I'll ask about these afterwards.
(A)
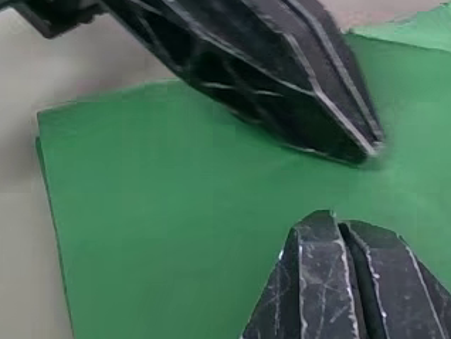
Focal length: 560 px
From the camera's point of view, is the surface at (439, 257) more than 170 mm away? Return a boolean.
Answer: False
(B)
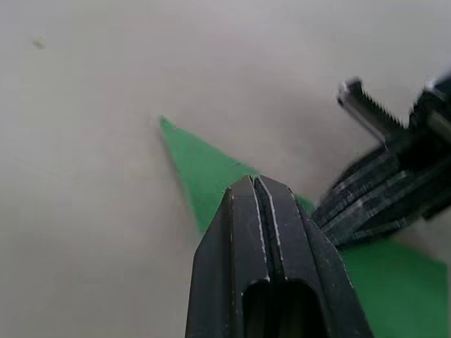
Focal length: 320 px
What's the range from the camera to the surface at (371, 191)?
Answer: 133 mm.
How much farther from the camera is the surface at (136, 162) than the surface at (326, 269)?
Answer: 92 mm.
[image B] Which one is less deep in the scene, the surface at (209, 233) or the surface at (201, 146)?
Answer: The surface at (209, 233).
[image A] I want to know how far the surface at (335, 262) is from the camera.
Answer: 73 mm.
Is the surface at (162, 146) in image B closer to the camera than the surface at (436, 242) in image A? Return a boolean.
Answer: False
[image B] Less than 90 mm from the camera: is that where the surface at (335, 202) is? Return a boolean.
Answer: False
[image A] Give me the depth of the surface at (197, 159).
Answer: 126 mm.
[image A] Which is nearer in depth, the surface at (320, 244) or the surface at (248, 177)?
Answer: The surface at (320, 244).
